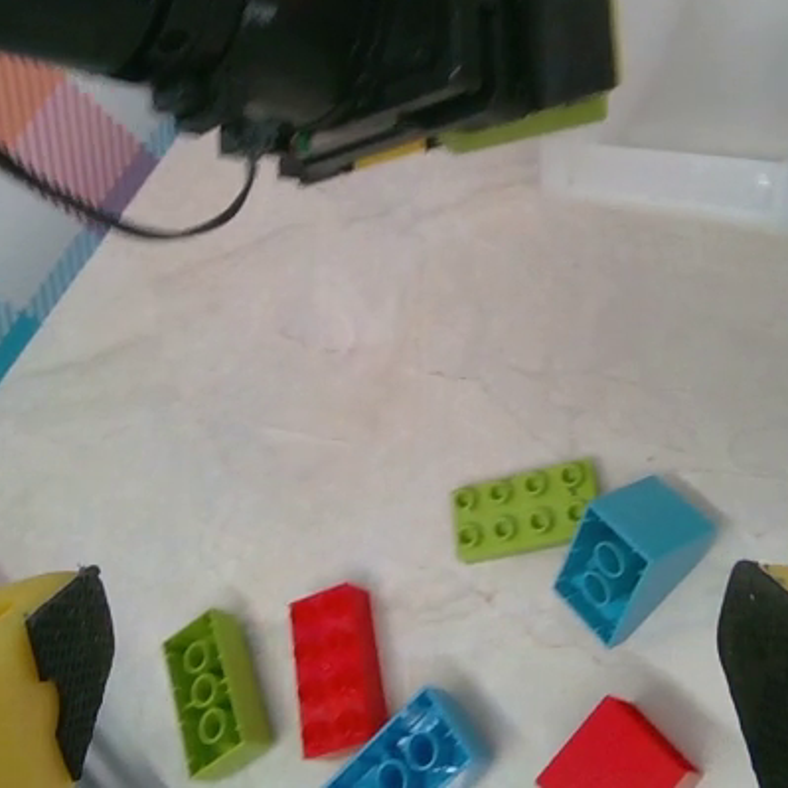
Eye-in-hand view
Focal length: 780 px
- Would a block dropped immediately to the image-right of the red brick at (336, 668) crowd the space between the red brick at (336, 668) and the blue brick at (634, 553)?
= yes
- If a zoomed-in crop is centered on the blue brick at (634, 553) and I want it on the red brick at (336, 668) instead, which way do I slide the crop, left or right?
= left
